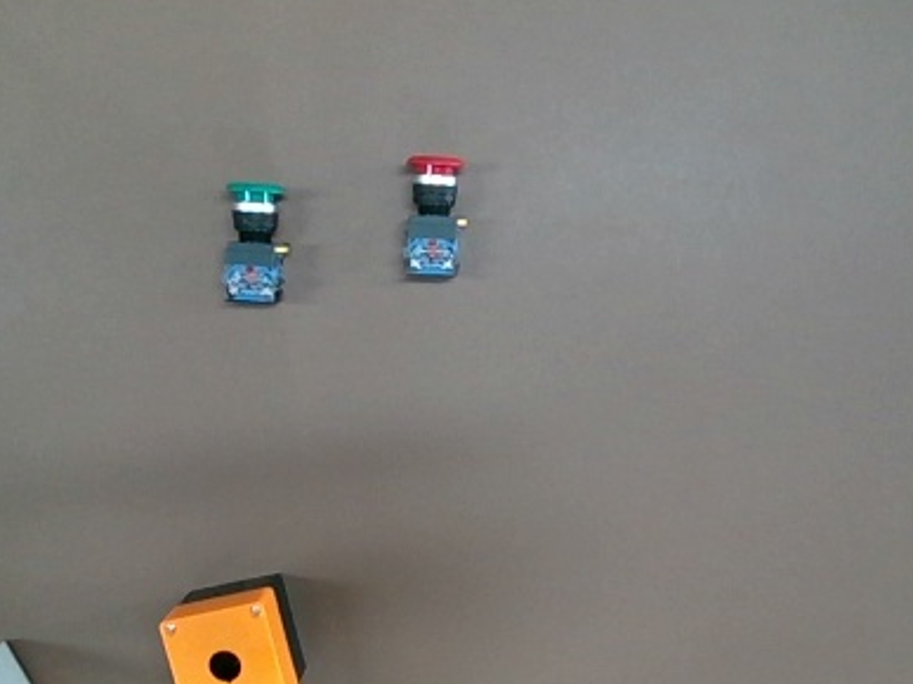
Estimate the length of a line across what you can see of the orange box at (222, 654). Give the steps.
True size: about 8.4 cm
Opposite edges: (171, 667), (295, 637)
Size in the image = sqrt((295 - 171)^2 + (667 - 637)^2) = 128 px
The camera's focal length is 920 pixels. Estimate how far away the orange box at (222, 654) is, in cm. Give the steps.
Distance from the camera = focal length * true size / size in the image = 920 * 8.4 / 128 = 60.4 cm
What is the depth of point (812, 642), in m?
0.677
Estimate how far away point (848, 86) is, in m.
0.613
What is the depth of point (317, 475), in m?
0.655
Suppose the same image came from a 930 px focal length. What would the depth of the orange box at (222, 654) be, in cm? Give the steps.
Distance from the camera = focal length * true size / size in the image = 930 * 8.4 / 128 = 61.0 cm
